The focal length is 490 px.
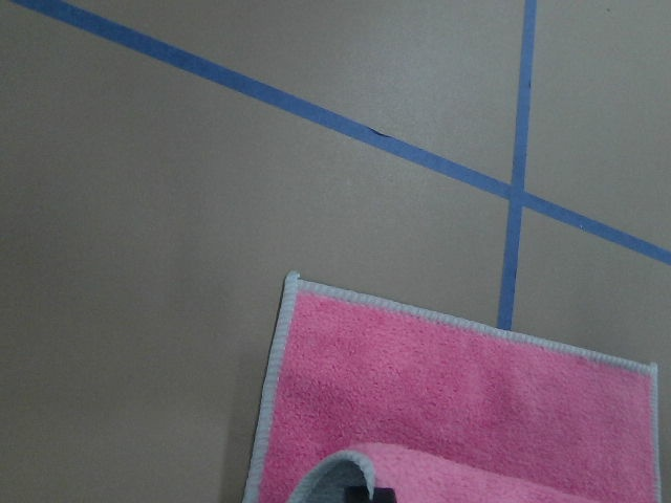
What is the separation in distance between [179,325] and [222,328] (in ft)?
0.062

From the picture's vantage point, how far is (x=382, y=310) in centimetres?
24.8

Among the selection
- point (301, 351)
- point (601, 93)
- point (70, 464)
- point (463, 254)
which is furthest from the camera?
point (601, 93)

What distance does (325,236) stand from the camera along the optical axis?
0.249 meters

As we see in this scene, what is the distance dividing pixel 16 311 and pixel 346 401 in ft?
0.478

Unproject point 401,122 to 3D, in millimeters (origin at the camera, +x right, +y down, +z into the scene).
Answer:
(38, -76, 281)

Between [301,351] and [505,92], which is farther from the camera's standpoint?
[505,92]

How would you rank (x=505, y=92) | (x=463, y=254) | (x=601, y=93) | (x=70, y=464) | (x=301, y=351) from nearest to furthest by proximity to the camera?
(x=70, y=464)
(x=301, y=351)
(x=463, y=254)
(x=505, y=92)
(x=601, y=93)

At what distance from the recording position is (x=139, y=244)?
217 mm

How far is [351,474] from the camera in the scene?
18.4cm

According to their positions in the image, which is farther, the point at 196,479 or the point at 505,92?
the point at 505,92

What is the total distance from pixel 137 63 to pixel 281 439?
18.8 centimetres

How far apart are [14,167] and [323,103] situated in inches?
5.89

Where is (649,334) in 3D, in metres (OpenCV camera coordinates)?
(0.206, 0.053, 0.318)

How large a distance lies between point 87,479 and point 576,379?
0.256 m

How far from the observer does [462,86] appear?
0.304m

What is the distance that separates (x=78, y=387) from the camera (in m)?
0.197

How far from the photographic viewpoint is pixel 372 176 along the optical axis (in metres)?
0.267

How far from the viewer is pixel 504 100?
0.314 metres

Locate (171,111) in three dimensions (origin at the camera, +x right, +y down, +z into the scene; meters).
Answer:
(-0.079, -0.068, 0.234)

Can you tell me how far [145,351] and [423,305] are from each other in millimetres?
139

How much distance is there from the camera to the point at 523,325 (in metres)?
0.282

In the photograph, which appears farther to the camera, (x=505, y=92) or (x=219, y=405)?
(x=505, y=92)
